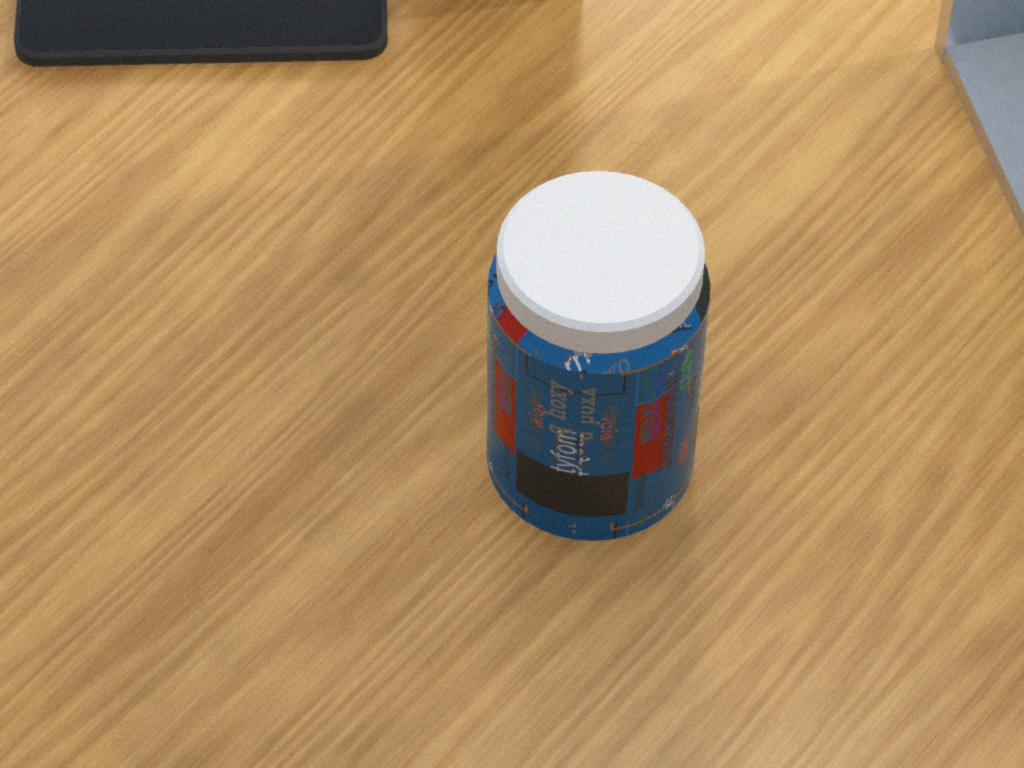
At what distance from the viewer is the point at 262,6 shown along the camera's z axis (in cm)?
121.1

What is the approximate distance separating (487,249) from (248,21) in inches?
5.58

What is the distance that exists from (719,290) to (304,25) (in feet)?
0.654

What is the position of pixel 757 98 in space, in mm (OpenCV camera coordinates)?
(94, -110, 1195)

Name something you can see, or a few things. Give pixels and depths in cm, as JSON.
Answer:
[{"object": "jar", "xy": [595, 355], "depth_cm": 98.8}]

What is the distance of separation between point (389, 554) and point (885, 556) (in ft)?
0.558

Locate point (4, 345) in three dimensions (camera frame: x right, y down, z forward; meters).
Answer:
(-0.183, -0.014, 1.120)

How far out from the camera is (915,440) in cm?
109.9

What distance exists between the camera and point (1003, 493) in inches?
42.73

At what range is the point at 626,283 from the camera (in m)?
0.985

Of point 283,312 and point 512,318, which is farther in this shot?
point 283,312

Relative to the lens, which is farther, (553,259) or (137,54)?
(137,54)

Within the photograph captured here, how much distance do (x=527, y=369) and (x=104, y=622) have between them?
0.173 meters

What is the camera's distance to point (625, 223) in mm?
1000

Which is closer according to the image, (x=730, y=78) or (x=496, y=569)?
(x=496, y=569)

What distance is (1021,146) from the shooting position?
117.0 cm

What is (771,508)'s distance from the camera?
108.1 centimetres

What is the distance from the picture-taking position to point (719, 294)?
1137 mm
